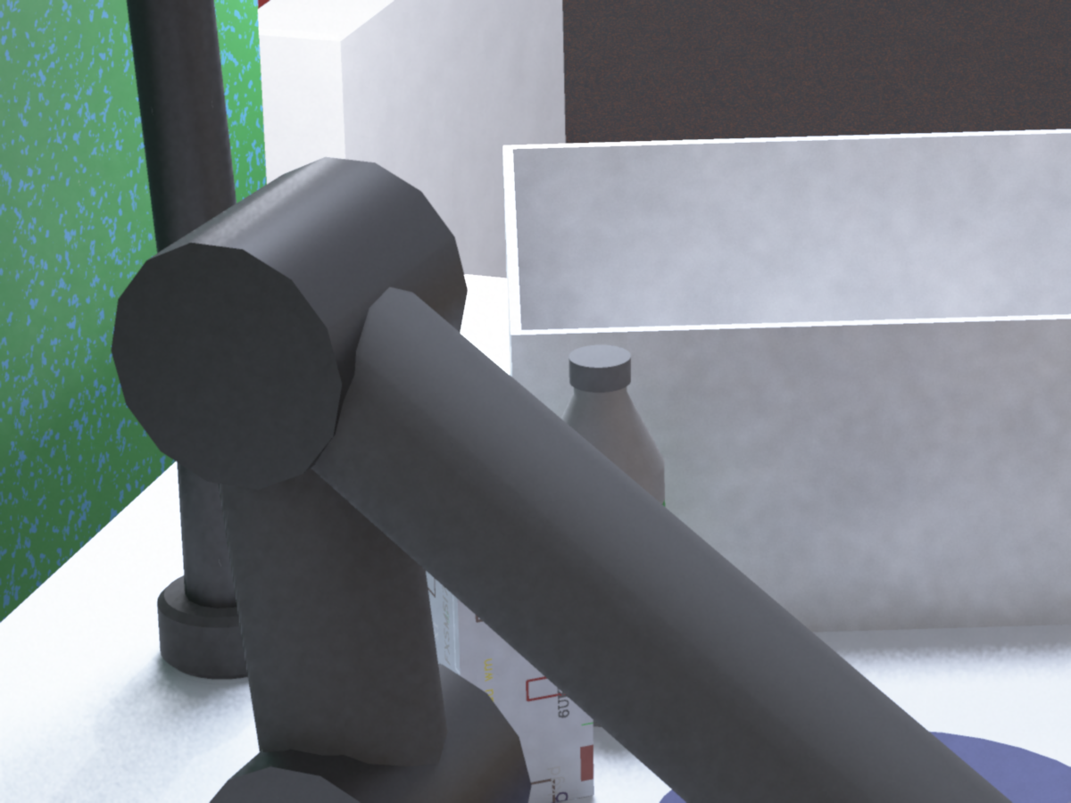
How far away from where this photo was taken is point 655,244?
89.47 inches

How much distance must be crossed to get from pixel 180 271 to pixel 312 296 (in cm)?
5.4

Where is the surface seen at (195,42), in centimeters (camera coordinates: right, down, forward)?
(-16.3, -17.1, 188.1)

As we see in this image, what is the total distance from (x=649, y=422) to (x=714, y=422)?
0.108 feet

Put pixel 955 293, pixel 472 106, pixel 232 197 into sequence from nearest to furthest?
pixel 232 197 < pixel 955 293 < pixel 472 106

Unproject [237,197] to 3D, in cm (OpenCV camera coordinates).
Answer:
(-19.2, -13.2, 254.3)

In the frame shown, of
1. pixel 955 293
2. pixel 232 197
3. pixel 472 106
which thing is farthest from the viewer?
pixel 472 106

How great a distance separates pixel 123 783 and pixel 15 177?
0.47 metres

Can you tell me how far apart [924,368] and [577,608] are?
1.917 feet

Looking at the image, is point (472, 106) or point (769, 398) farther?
point (472, 106)

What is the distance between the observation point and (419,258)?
1543 millimetres

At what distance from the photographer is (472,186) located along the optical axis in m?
3.51

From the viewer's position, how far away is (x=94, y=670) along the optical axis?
2.02m

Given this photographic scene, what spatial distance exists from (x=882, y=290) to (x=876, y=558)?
29.9 cm

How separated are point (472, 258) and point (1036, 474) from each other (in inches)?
61.39

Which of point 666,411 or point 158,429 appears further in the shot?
point 666,411

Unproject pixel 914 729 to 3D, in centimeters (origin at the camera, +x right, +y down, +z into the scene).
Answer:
(13.6, 11.8, 141.3)

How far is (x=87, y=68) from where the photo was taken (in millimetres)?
2309

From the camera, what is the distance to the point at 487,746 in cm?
162.3

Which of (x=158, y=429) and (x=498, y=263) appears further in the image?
(x=498, y=263)

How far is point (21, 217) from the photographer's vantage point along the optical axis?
7.374 ft

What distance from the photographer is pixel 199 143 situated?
1.90 meters

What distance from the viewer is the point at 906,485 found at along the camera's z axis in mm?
2011
